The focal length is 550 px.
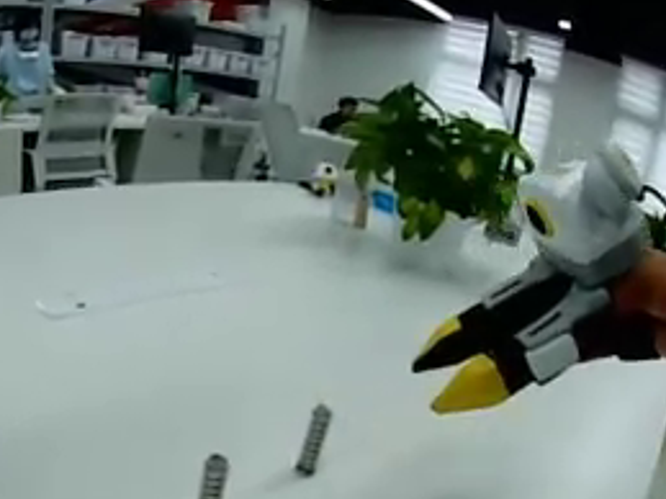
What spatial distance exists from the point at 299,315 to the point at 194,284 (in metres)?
0.148

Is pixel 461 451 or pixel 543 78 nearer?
pixel 461 451

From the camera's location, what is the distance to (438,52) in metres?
6.292

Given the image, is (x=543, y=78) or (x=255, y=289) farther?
(x=543, y=78)

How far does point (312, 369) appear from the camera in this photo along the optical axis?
54.7cm

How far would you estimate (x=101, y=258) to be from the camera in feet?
2.389

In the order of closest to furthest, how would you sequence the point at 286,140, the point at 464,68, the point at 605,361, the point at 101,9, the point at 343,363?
1. the point at 343,363
2. the point at 605,361
3. the point at 286,140
4. the point at 101,9
5. the point at 464,68

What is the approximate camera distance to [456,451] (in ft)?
1.536

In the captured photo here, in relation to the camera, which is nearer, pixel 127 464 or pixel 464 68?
pixel 127 464

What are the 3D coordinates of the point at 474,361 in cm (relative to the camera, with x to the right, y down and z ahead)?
(9.0, 6.5, 33.1)

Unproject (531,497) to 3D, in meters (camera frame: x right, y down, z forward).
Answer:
(0.188, 0.202, 0.430)

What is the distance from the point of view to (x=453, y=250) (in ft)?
3.374

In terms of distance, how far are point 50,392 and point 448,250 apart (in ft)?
2.552

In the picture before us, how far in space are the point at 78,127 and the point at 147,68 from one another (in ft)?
10.003

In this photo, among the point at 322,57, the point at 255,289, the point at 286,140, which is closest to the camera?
the point at 255,289

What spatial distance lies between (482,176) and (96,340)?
27.25 inches

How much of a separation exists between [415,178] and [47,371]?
0.686 meters

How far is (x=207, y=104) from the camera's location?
615.4cm

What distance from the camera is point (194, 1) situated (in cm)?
581.7

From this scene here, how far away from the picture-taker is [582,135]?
17.467 ft

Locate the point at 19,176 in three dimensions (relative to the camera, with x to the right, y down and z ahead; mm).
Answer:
(-1640, -497, 2616)

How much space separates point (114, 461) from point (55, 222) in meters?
0.656

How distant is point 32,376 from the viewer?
16.29 inches
